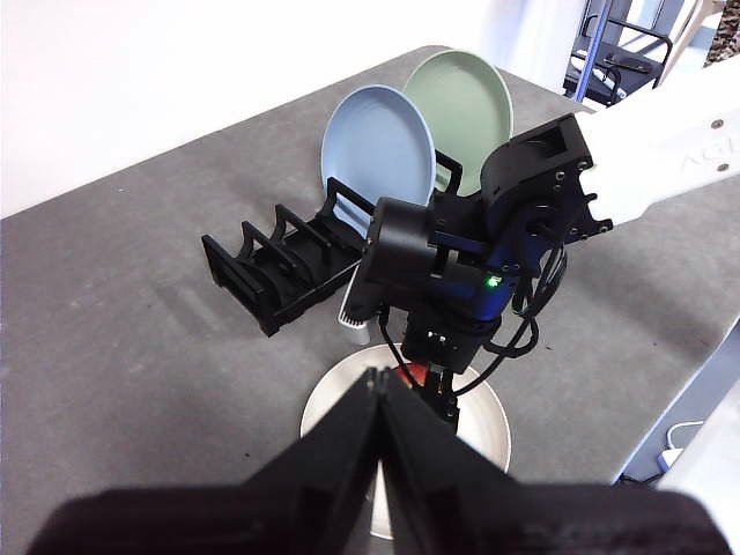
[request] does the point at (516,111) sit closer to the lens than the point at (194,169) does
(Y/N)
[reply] N
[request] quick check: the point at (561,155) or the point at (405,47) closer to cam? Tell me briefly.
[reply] The nearer one is the point at (561,155).
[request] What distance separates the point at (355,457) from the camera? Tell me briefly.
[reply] I'd estimate 3.5 inches.
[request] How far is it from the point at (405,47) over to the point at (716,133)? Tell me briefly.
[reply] It's about 36.9 inches.
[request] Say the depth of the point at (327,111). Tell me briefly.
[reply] Its depth is about 37.4 inches.
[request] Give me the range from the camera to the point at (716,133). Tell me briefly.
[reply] 10.8 inches.
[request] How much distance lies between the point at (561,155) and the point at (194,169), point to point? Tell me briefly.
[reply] About 26.0 inches.
